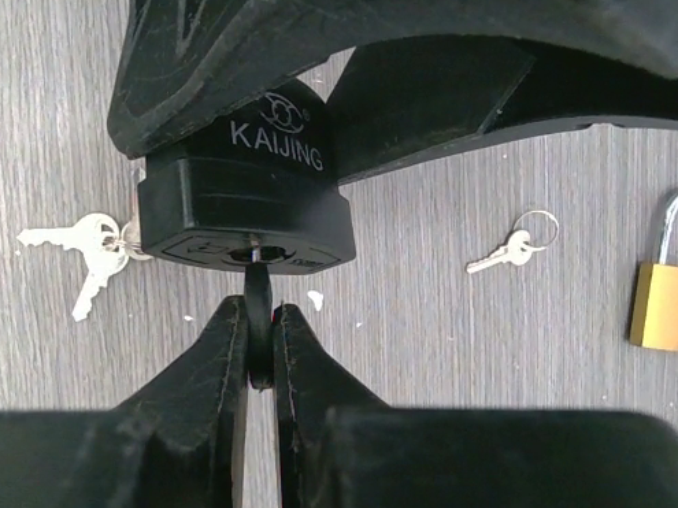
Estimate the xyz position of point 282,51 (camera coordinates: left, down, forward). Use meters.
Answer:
(0.009, -0.030, 0.088)

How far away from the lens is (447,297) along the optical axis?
0.324 meters

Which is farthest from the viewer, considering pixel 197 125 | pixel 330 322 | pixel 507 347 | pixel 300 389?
pixel 507 347

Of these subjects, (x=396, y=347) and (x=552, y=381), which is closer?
(x=396, y=347)

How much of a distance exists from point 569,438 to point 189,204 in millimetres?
98

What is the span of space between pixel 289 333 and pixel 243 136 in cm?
4.6

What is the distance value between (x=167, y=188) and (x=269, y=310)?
35mm

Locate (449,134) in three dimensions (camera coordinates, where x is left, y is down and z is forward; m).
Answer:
(-0.025, -0.028, 0.140)

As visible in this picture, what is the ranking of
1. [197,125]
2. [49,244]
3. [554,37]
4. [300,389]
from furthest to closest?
[49,244] > [197,125] > [300,389] > [554,37]

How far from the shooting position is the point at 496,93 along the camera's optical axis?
0.133m

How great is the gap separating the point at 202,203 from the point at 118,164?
0.145 metres

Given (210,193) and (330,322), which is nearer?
(210,193)

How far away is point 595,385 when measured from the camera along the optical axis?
0.374 m

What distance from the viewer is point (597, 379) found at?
1.229ft

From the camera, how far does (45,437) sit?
1.24 inches

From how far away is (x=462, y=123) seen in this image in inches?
5.42

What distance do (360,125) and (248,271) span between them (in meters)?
0.051

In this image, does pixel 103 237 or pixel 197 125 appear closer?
pixel 197 125

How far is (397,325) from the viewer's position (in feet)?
1.026

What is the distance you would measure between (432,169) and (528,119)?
0.185 meters

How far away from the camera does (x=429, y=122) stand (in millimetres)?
144

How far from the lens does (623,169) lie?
1.208 ft

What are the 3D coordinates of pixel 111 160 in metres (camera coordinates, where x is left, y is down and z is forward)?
(0.098, -0.040, 0.245)
